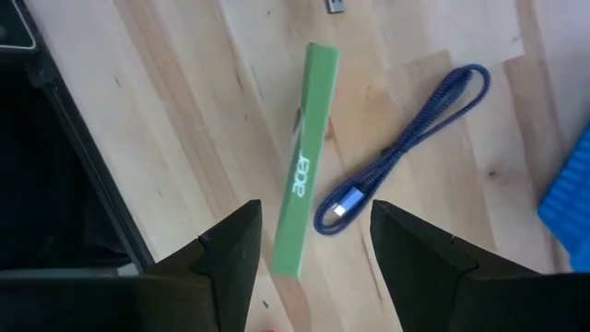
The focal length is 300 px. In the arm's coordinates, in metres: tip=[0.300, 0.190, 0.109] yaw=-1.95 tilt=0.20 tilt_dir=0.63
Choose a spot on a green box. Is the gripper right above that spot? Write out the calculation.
Green box: pixel (306, 161)
Going straight down, the gripper lands at: (334, 151)
Gap right in the picture ~ -0.009 m
Gap up in the picture ~ 0.012 m (measured in the arm's xy plane; from this camera angle, the point appears below the landing spot)
Picture right, in the arm's axes = (cos(yaw), sin(yaw)) = (cos(-1.95), sin(-1.95)) = (-0.370, -0.929)
Picture up, in the arm's axes = (-sin(yaw), cos(yaw)) = (0.929, -0.370)
Move = gap right * picture right + gap up * picture up = -0.009 * (-0.370, -0.929) + 0.012 * (0.929, -0.370) = (0.014, 0.004) m
New position = tip + move = (0.300, 0.190) + (0.014, 0.004) = (0.314, 0.194) m
Distance to move = sqrt(0.014**2 + 0.004**2) = 0.015 m
Lined up (within 0.02 m)? 0.015 < 0.02, so yes
